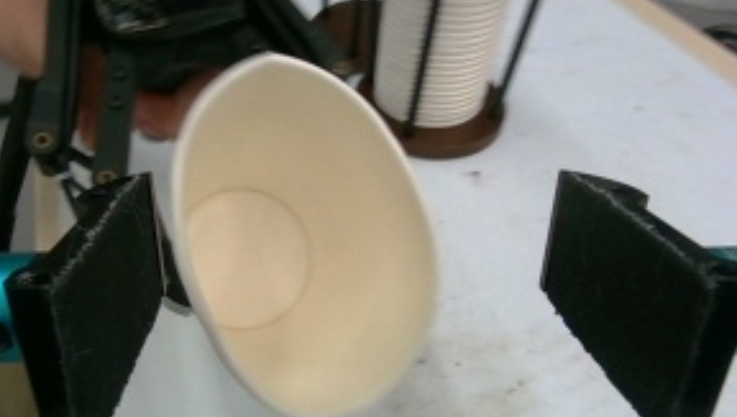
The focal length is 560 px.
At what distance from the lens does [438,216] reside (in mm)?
345

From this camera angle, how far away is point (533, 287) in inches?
12.33

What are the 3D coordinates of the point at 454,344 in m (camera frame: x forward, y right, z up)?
(0.284, 0.043, -0.069)

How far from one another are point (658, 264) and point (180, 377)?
0.748 feet

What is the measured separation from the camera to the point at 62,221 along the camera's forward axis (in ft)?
1.042

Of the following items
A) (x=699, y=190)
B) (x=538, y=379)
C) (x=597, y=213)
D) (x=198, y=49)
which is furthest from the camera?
(x=699, y=190)

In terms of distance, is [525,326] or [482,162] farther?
[482,162]

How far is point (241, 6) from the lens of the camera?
0.646ft

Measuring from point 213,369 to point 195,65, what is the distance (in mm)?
143

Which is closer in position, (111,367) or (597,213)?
(111,367)

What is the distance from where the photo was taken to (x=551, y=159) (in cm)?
39.1

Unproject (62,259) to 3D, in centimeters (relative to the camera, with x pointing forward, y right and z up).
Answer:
(7.1, -4.1, -0.7)

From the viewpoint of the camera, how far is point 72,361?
0.068 metres

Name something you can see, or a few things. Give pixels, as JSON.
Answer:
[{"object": "cup", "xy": [305, 264]}]

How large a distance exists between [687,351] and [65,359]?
0.082m

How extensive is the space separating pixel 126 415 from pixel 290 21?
0.609ft

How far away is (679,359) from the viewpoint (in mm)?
80

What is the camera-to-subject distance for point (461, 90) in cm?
37.0
